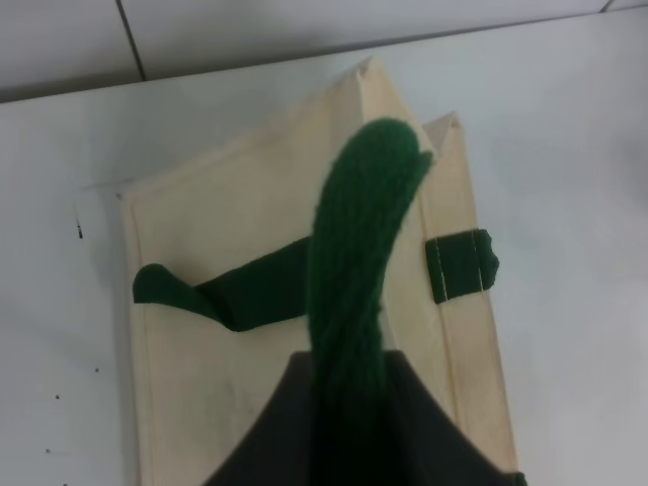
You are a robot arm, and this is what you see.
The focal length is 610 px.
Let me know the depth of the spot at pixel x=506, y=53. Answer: about 48.9 cm
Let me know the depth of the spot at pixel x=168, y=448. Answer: about 36.3 cm
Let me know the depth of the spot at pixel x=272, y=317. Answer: about 34.7 cm
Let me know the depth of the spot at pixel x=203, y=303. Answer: about 35.4 cm
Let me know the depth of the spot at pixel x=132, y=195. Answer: about 41.2 cm
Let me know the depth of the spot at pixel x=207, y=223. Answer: about 38.8 cm
